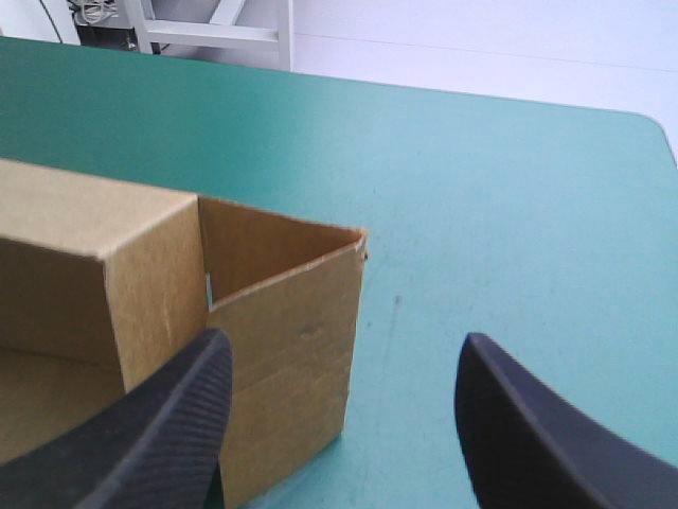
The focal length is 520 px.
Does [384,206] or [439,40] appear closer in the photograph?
[384,206]

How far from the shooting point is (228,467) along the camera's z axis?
319 millimetres

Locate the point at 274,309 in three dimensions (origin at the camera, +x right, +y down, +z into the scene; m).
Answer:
(-0.032, 0.040, 0.265)

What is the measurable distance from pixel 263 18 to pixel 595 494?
259.4cm

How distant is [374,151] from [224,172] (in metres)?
0.178

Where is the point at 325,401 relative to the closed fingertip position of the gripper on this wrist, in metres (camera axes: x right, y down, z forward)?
(-0.009, 0.083, 0.232)

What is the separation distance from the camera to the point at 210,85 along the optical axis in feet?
2.318

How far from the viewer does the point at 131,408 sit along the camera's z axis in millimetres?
84

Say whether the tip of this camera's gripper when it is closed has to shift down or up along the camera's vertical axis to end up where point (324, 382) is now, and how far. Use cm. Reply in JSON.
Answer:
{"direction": "down", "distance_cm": 6.6}

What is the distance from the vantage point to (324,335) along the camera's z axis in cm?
30.9

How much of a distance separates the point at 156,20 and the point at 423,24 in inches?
46.66

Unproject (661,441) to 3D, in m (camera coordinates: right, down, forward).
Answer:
(0.249, 0.163, 0.405)

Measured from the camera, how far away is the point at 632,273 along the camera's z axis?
20.36 inches

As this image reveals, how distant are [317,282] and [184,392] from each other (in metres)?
0.186

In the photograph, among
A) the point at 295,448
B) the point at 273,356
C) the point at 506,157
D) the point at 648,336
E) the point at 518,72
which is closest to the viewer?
the point at 273,356

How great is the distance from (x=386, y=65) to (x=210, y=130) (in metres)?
1.704

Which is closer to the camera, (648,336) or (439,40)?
(648,336)

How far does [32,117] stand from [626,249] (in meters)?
0.690

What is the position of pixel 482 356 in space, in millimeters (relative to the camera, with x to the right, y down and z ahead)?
(29, 25, 104)

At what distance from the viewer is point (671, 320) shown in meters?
0.481

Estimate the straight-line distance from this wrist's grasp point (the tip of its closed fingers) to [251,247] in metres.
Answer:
0.211

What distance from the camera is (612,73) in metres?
2.184

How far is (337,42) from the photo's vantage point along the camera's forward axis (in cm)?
232.0

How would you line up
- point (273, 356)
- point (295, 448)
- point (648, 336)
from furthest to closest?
1. point (648, 336)
2. point (295, 448)
3. point (273, 356)

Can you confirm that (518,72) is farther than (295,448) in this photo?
Yes

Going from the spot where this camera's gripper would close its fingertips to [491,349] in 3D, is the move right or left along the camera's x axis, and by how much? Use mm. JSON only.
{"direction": "right", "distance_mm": 30}

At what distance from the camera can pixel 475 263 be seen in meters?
0.518
